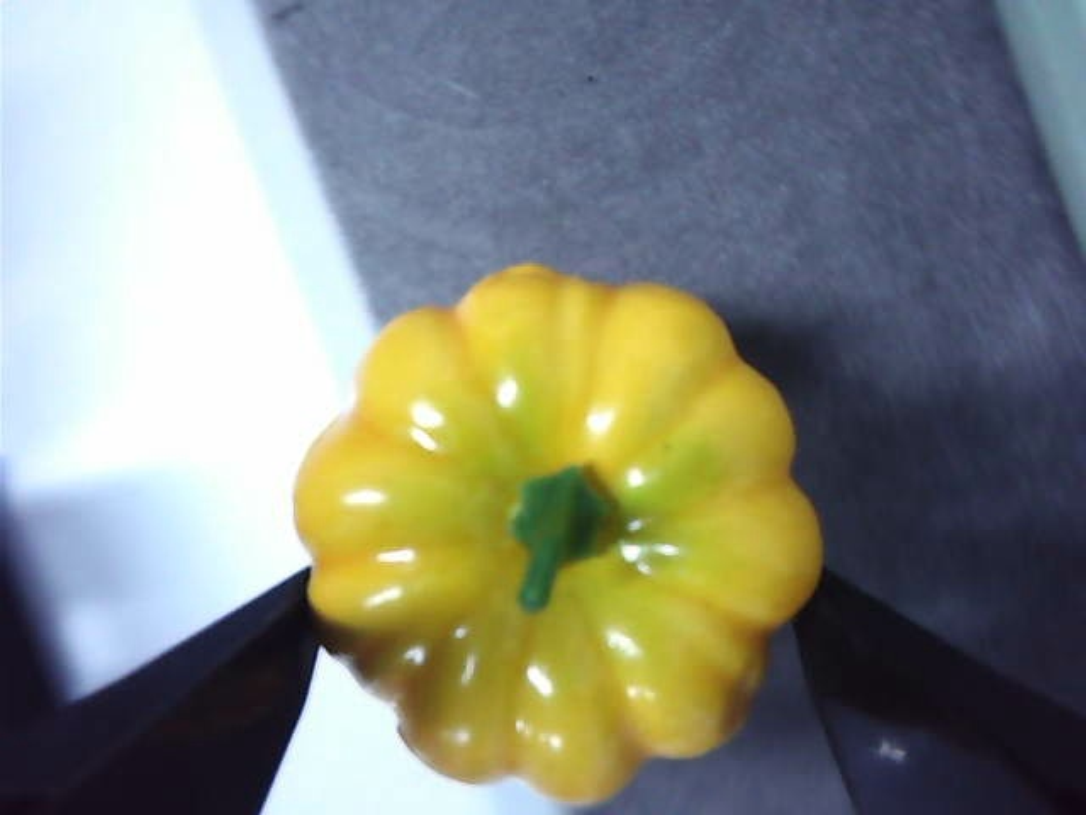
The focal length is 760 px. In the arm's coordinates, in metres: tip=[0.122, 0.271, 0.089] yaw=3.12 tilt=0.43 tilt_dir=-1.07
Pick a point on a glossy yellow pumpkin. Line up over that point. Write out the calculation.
Glossy yellow pumpkin: at (557, 530)
Going straight down, the gripper lands at: (562, 588)
Error right in the image ~ 0.007 m
Error up in the image ~ 0.014 m
Image right, in the arm's axes = (cos(yaw), sin(yaw)) = (cos(3.12), sin(3.12)) = (-1.000, 0.022)
Image up, in the arm's axes = (-sin(yaw), cos(yaw)) = (-0.022, -1.000)
Move = error right * image right + error up * image up = 0.007 * (-1.000, 0.022) + 0.014 * (-0.022, -1.000) = (-0.007, -0.014) m
Goal = tip + move = (0.122, 0.271) + (-0.007, -0.014) = (0.115, 0.257) m
Length of the move = sqrt((-0.007)**2 + (-0.014)**2) = 0.016 m
Lined up already (within 0.02 m)? 0.016 < 0.02, so yes
